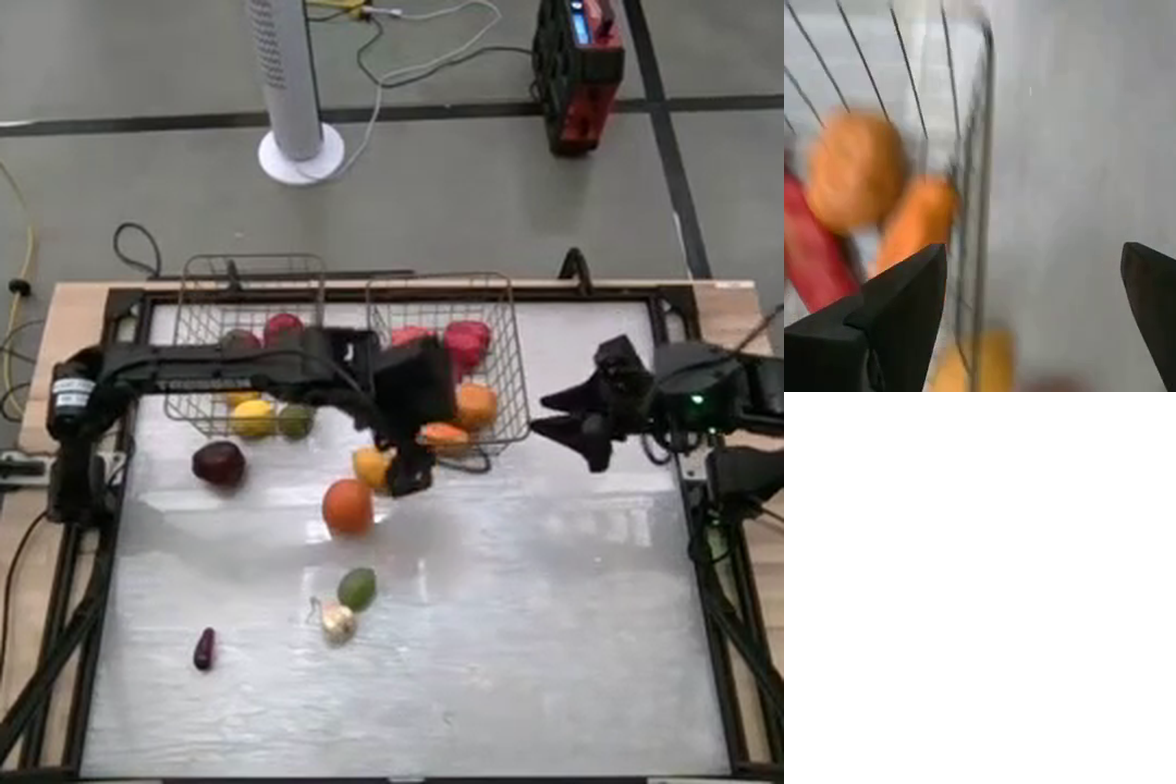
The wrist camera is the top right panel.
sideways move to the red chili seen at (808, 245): Left by 15.0 centimetres
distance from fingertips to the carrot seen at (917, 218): 16.0 centimetres
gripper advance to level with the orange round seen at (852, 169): 13.5 centimetres
